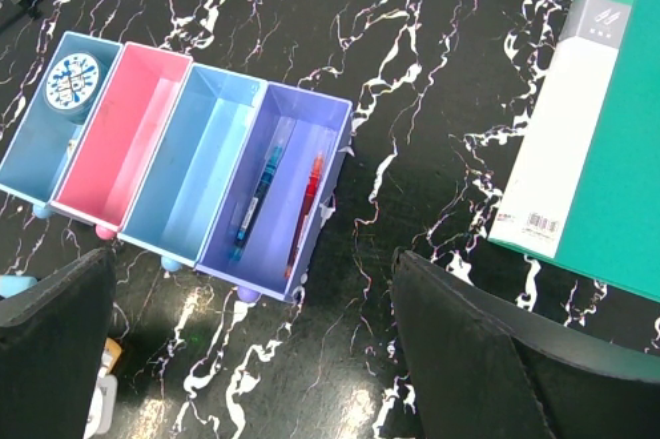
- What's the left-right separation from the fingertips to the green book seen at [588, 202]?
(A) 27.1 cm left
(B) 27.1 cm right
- (B)
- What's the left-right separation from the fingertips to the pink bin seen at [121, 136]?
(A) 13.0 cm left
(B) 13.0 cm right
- (A)
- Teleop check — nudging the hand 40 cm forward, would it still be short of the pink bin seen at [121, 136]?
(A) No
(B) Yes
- (A)
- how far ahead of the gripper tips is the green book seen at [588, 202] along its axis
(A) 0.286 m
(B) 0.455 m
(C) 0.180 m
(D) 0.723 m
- (C)
